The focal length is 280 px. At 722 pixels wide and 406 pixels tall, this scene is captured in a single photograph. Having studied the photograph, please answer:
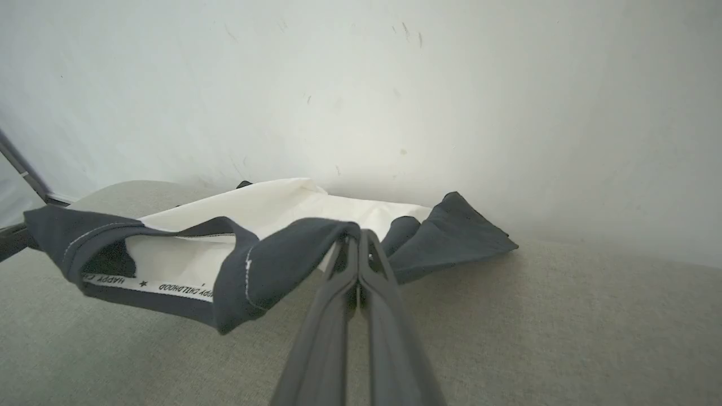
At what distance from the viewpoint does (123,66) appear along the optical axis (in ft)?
1.80

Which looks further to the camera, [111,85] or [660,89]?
[111,85]

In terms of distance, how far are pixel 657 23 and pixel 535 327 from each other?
29.6cm

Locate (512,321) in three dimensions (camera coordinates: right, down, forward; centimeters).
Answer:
(12.7, 9.9, 22.6)

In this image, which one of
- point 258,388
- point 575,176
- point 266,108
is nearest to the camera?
point 258,388

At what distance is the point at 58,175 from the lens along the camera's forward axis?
3.736 ft

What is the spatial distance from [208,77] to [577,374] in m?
0.62

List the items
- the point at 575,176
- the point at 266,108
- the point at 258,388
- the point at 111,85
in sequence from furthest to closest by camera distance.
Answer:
the point at 111,85 > the point at 266,108 > the point at 575,176 > the point at 258,388

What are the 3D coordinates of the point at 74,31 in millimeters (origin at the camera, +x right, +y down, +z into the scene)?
(-597, -360, 541)

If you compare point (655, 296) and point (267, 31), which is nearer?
point (655, 296)

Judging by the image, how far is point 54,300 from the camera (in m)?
0.29

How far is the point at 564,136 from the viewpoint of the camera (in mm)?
323

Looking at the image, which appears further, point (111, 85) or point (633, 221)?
point (111, 85)

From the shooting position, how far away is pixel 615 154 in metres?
0.31

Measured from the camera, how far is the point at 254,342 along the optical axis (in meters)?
0.23

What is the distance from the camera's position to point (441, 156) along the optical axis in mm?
402

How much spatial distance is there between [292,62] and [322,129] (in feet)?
0.35

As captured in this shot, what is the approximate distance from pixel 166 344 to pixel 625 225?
54.3cm

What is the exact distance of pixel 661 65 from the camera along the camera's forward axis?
24.9 centimetres

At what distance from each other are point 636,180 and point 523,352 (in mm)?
277

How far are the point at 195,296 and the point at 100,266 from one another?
6.8 cm

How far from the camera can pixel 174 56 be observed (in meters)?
0.48

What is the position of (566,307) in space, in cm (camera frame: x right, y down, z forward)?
(17.9, 9.1, 23.4)
